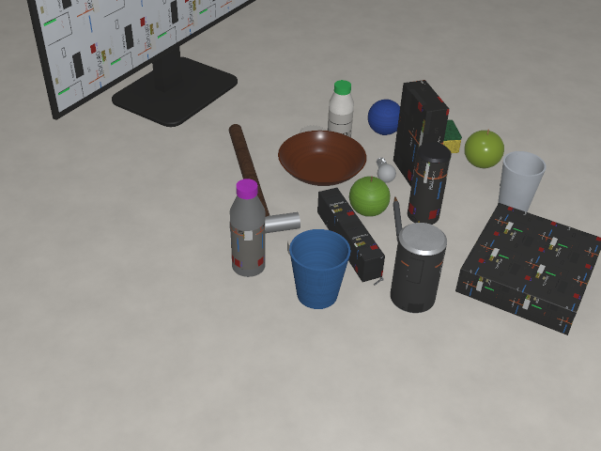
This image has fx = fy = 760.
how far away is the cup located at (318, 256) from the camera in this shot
The camera sees the cup located at (318, 256) at a depth of 1.11 meters.
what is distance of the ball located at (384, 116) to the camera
Along the camera's viewing axis, the ball located at (384, 116) is 1.39 meters out.
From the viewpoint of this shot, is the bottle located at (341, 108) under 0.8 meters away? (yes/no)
No
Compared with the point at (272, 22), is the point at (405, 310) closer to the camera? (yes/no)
Yes
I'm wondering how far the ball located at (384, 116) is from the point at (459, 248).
Straight-line distance, the point at (459, 248) to the ball located at (384, 116): 0.32 meters.
